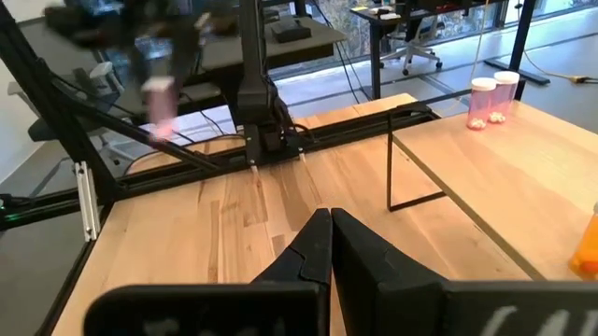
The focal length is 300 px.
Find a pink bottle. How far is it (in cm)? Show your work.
Pixel: (482, 84)
Edge pixels: (478, 130), (484, 77)
Apparent size = √((484 − 478)² + (130 − 77)²) = 53 px
True size ≈ 6.6 cm
Distance from the camera = focal length × true size ÷ apparent size = 300 × 6.6 ÷ 53 = 37.4 cm
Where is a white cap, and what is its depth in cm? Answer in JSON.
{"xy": [507, 77], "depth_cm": 36.2}
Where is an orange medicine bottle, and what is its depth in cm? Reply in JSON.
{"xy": [584, 260], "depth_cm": 21.0}
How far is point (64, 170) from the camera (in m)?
2.568
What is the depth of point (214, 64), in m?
0.916
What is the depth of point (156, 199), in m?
0.621
